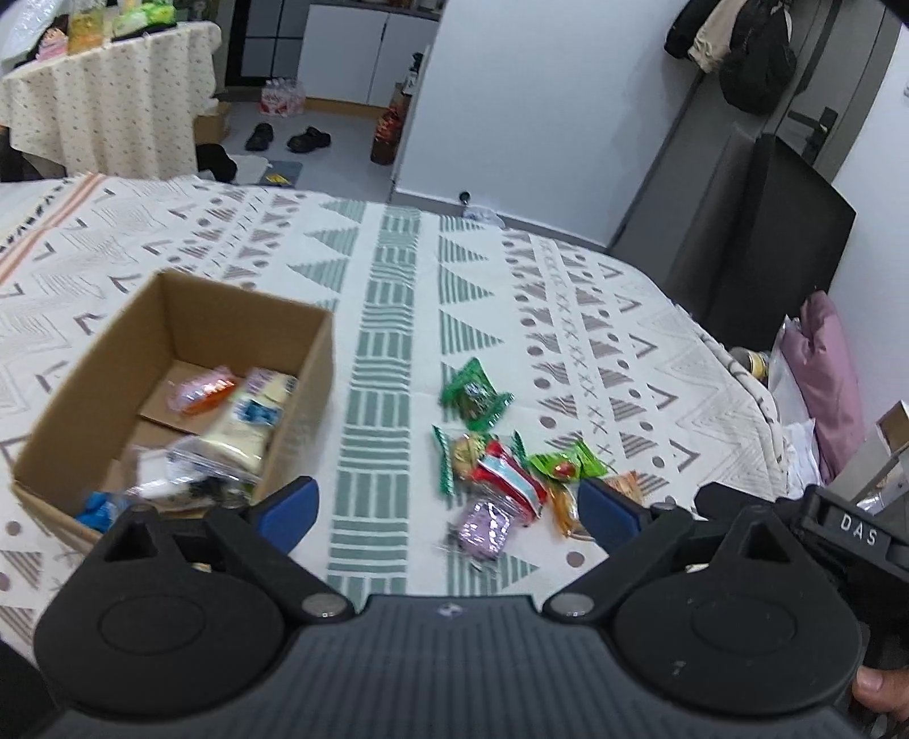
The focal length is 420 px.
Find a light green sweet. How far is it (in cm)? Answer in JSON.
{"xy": [560, 464], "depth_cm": 34.6}
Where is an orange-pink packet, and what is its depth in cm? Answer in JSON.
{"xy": [202, 393], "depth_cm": 28.8}
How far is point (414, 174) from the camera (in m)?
1.451
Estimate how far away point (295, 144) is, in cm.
163.9
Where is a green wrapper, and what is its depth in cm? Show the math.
Location: (475, 394)
Opposite edges: (452, 376), (499, 417)
Span in pixels = sqrt((499 - 452)^2 + (417 - 376)^2) = 62 px
True span ≈ 5.7 cm
Depth = focal length * true span / span in pixels = 420 * 5.7 / 62 = 38.6 cm
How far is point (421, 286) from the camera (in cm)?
49.4
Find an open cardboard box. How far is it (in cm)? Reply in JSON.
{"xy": [307, 387], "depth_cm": 24.4}
